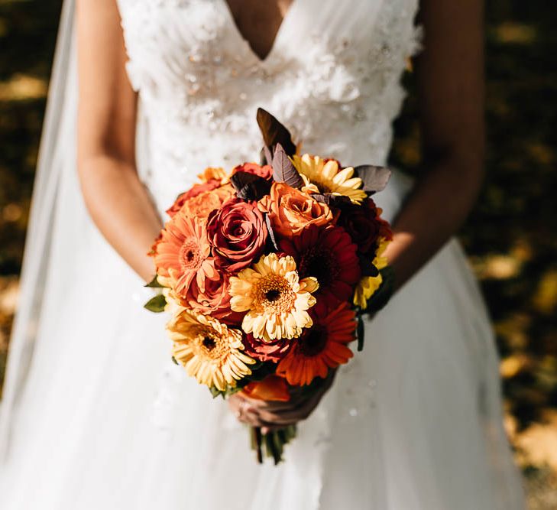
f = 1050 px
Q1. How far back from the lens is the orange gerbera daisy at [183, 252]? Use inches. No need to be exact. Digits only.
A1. 42

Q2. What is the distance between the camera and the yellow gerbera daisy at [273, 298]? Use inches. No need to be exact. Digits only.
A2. 41

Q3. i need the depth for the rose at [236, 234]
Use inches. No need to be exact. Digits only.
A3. 41

